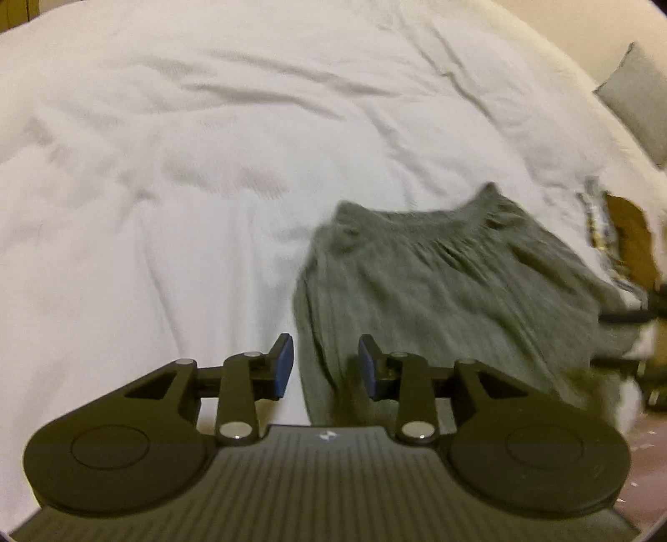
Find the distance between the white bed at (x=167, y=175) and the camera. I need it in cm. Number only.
22.9
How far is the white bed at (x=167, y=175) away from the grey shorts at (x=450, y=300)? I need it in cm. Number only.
26.1
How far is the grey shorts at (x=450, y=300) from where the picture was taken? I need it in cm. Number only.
24.5
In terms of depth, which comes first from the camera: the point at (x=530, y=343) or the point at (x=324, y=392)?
point at (x=324, y=392)
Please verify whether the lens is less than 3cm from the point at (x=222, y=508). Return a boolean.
False
